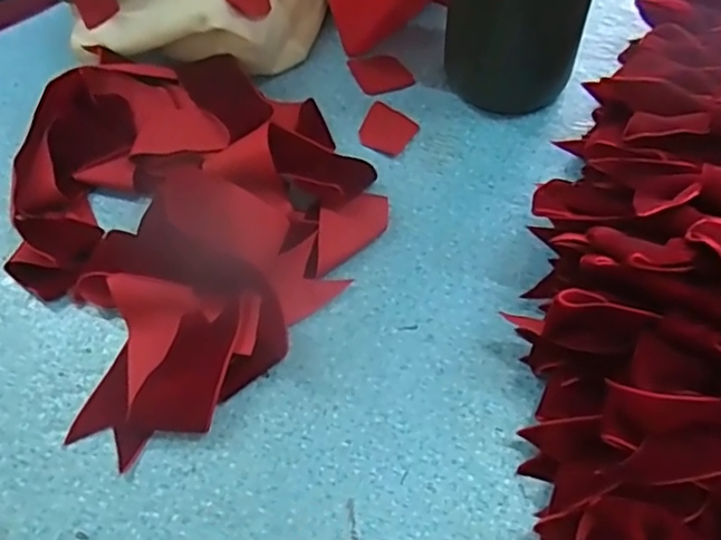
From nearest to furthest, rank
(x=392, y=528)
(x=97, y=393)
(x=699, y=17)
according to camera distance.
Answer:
(x=392, y=528) < (x=97, y=393) < (x=699, y=17)

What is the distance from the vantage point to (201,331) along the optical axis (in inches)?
13.37

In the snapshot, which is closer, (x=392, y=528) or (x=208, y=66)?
(x=392, y=528)

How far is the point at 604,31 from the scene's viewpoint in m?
0.462

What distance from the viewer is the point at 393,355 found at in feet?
1.132

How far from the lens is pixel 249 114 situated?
1.327 feet

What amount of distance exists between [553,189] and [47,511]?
11.34 inches

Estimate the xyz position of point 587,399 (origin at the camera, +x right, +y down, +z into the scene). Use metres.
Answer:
(0.105, 0.060, 0.308)

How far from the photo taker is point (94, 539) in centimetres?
30.4

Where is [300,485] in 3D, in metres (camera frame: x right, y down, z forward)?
(-0.028, 0.101, 0.312)

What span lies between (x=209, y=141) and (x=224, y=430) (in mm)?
174

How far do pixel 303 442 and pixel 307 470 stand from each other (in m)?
0.014

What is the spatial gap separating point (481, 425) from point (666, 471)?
84 millimetres

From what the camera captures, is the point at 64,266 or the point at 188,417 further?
the point at 64,266

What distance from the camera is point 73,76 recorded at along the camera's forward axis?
1.336 ft

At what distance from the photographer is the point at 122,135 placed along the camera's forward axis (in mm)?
425

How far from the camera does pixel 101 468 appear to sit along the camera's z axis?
321mm

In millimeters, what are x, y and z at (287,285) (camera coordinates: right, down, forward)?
(-39, 8, 360)

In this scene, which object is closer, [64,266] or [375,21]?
[64,266]

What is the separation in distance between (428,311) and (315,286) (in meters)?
0.063

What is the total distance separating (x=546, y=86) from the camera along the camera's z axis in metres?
0.419

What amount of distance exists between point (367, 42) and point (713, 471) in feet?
1.061

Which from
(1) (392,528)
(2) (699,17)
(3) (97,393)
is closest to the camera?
(1) (392,528)
